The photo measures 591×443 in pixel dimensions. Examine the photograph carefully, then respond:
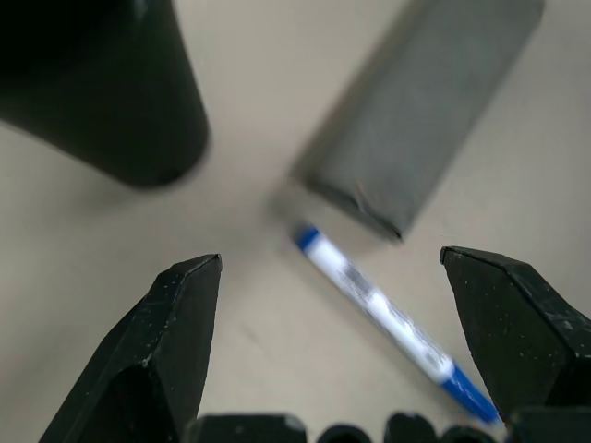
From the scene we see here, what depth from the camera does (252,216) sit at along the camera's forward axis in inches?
7.04

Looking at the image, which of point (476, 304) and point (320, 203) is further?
point (320, 203)

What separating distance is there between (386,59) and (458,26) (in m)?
0.04

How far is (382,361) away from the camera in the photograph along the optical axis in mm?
178

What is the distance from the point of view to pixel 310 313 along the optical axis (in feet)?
0.58

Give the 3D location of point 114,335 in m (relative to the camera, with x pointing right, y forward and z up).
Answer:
(-0.033, 0.065, -0.020)

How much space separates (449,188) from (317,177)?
67 millimetres

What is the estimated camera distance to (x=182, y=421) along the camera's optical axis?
68 millimetres

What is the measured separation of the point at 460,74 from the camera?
0.597 ft

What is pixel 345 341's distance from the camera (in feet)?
0.58

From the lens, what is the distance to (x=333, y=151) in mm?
175

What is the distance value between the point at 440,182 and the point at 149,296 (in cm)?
15.3

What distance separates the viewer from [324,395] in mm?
171

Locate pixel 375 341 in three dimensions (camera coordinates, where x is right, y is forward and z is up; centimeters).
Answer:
(3.9, 17.9, -5.8)

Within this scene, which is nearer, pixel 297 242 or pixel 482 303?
pixel 482 303

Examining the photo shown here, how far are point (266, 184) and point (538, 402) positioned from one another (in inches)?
5.51

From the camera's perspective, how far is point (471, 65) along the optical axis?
18.4 centimetres

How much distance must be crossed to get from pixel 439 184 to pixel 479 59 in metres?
0.07

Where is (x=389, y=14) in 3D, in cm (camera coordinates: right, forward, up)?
(5.1, 19.7, 11.4)

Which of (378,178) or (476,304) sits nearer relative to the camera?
(476,304)

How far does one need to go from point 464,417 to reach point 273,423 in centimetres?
16.9
